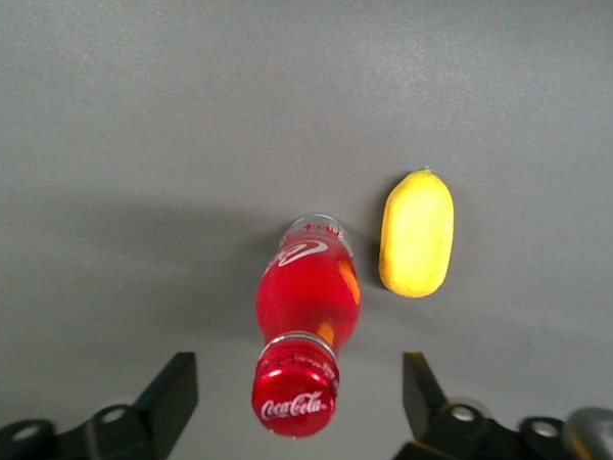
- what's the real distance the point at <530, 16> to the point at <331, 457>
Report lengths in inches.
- My estimate is 14.5 inches.
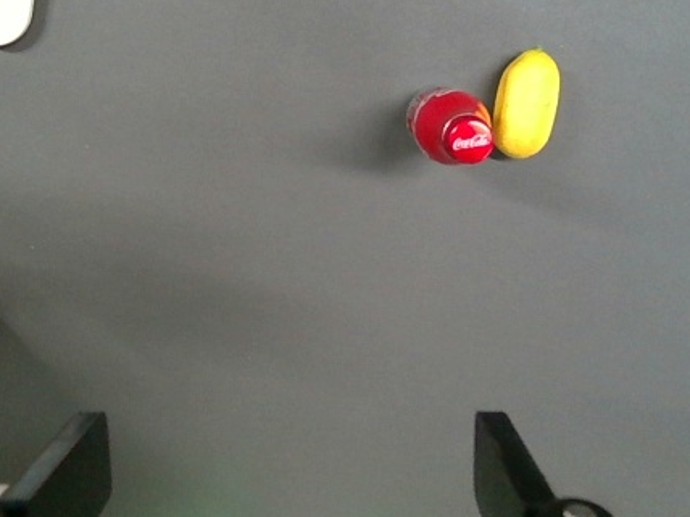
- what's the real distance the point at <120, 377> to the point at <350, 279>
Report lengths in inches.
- My estimate is 9.6 inches.
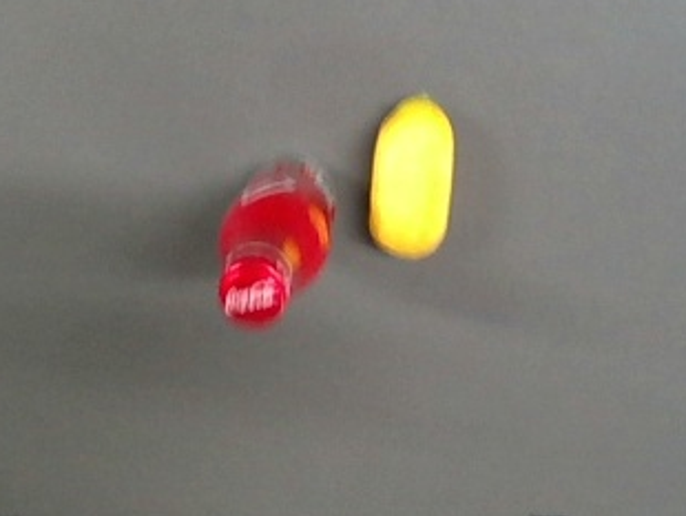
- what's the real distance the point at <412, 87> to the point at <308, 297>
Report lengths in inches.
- My estimate is 5.5 inches.
